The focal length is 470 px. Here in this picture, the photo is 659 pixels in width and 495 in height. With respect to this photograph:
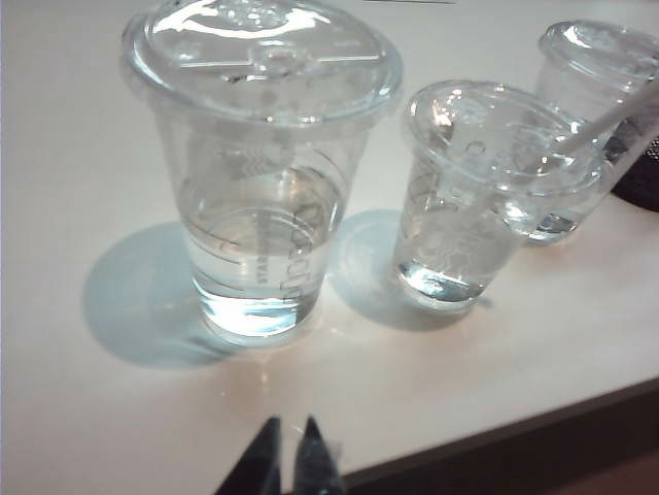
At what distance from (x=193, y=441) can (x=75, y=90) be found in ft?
1.016

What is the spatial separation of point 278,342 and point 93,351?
9.1cm

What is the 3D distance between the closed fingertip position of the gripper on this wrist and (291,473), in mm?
129

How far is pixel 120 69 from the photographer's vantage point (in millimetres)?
411

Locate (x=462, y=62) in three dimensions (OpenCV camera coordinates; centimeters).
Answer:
(14.0, -20.9, 52.8)

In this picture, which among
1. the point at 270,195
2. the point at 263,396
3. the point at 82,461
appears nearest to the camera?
the point at 270,195

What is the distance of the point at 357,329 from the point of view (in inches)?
10.41

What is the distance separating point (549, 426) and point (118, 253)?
26.2 centimetres

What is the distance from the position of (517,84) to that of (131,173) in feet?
1.334

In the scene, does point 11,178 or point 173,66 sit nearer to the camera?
point 173,66

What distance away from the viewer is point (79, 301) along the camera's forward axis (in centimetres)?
25.0

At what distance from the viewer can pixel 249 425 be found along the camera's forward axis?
0.219 metres

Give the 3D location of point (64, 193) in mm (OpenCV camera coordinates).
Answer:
(-176, -35, 301)

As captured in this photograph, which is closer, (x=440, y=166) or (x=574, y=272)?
(x=440, y=166)

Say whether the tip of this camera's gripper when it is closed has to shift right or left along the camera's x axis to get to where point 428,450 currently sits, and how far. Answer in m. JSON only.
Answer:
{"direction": "right", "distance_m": 0.053}

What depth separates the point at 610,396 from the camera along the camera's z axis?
0.265 m

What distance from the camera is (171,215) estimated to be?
30.3cm

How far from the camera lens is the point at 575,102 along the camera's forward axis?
267 millimetres

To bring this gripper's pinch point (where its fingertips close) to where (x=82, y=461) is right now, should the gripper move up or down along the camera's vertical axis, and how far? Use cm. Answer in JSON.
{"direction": "down", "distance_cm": 5.2}

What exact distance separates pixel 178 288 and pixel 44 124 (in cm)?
18.7

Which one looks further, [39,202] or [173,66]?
[39,202]

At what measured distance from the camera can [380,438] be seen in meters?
0.224

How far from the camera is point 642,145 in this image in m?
0.277

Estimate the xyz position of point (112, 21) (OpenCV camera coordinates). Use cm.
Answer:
(-22.6, -22.7, 47.0)

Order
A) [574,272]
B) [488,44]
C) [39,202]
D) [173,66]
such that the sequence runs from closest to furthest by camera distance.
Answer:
[173,66], [39,202], [574,272], [488,44]

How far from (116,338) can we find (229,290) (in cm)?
7.5

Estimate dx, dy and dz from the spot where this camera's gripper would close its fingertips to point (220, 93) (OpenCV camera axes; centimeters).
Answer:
(-2.5, -8.3, 4.2)
